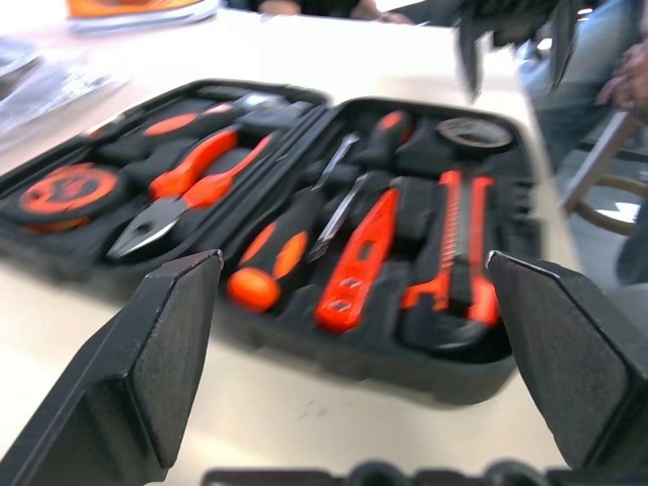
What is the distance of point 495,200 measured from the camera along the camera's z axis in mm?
221

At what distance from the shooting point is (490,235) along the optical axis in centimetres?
20.0

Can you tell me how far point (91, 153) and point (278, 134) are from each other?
0.129 m

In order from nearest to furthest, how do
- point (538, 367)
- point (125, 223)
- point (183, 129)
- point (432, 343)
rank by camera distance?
1. point (538, 367)
2. point (432, 343)
3. point (125, 223)
4. point (183, 129)

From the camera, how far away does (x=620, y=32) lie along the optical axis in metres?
0.811

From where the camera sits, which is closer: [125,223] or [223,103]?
[125,223]

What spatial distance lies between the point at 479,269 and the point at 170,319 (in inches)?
5.75

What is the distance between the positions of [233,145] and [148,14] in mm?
471

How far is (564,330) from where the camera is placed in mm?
72

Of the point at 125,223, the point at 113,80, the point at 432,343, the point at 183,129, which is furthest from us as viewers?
the point at 113,80

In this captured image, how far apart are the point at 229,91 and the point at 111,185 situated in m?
0.170

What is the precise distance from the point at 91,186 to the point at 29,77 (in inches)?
9.20

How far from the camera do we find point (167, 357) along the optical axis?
6.9cm

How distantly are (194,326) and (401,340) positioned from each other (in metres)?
0.092

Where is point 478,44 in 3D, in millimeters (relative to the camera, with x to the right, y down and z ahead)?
(125, -162, 322)

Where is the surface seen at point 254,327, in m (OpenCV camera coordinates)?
(-0.028, 0.034, 0.160)

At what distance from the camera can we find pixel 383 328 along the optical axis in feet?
0.506

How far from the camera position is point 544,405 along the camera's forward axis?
3.08 inches

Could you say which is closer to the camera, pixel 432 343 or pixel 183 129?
pixel 432 343

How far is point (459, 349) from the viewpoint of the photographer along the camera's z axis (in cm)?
14.8

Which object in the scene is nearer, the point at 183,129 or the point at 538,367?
the point at 538,367

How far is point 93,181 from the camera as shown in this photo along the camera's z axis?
23.2cm

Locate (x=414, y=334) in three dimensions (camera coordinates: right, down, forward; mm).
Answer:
(35, 35, 154)
